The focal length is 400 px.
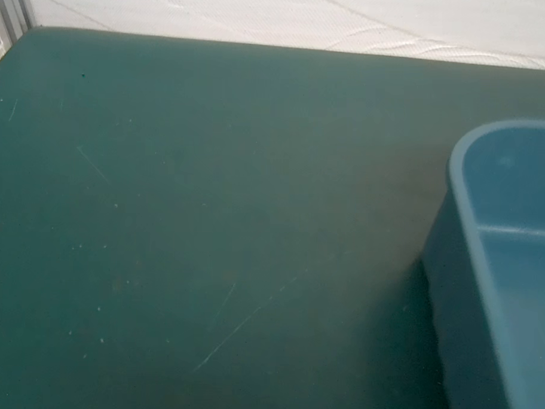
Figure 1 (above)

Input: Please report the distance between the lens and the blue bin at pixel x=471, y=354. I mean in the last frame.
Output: 6.5 in
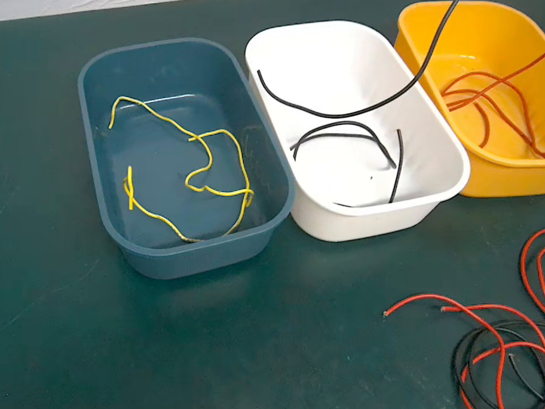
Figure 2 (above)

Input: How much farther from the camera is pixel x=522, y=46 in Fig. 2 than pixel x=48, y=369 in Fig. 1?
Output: 15.1 in
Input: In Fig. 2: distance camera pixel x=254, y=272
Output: 14.6 in
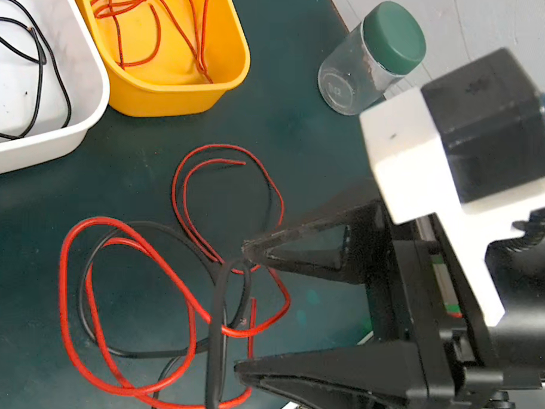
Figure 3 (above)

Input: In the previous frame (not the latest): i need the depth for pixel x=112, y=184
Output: 15.3 in
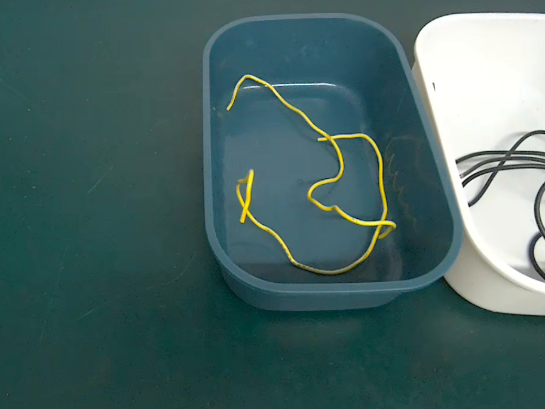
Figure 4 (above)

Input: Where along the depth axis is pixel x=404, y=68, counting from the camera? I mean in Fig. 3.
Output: 20.6 in
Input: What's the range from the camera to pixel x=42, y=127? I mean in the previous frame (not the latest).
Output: 13.7 in
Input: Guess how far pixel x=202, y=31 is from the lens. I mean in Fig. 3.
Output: 19.0 in
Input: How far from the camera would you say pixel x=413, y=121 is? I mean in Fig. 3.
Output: 5.2 in
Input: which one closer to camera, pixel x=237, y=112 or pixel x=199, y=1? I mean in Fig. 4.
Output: pixel x=237, y=112
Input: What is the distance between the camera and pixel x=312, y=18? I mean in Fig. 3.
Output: 25.4 in
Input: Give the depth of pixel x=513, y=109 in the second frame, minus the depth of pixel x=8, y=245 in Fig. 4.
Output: 10.1 in
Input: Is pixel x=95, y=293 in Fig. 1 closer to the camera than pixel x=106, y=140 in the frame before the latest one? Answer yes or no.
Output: yes
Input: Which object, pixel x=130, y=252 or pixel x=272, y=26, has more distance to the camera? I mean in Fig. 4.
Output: pixel x=272, y=26
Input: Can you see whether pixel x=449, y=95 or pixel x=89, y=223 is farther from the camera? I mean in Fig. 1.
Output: pixel x=449, y=95
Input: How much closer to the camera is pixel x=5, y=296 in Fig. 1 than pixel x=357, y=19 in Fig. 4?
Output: 7.1 in
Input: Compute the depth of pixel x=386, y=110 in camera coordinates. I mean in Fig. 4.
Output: 14.7 in
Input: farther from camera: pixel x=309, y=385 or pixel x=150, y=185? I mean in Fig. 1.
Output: pixel x=150, y=185
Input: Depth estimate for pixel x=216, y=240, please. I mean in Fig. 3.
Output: 16.3 in
